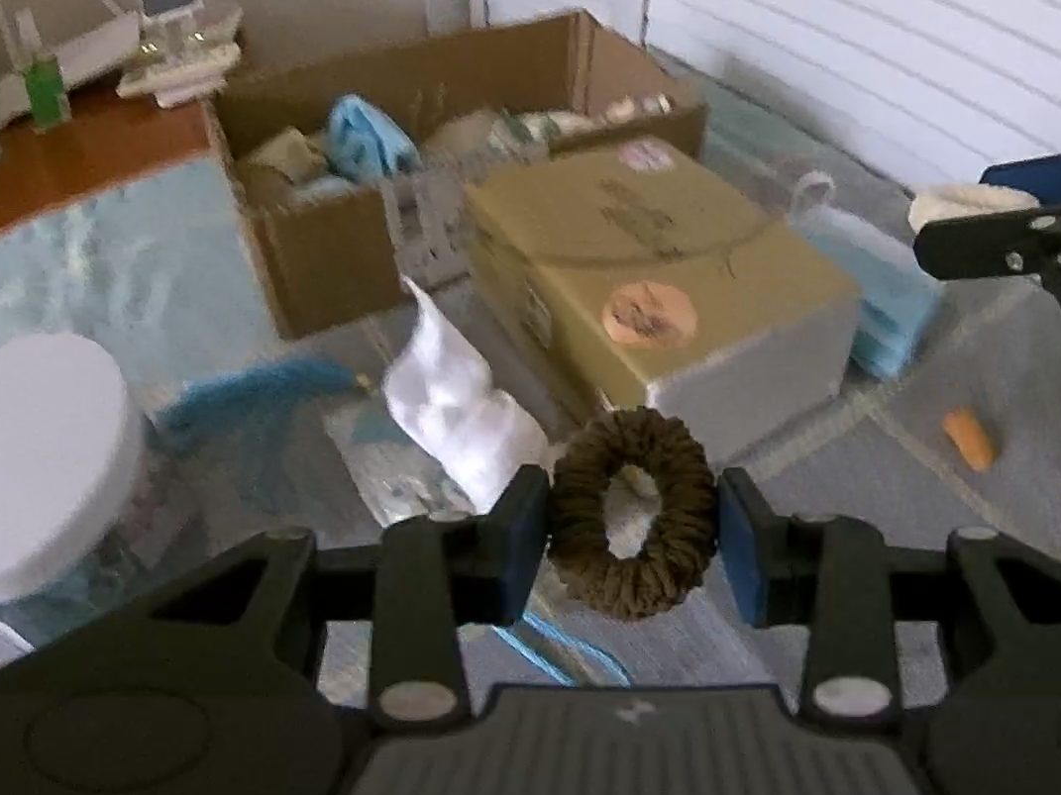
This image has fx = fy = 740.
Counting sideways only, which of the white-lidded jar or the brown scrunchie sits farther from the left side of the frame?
The brown scrunchie
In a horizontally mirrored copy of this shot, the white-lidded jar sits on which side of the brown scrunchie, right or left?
Right
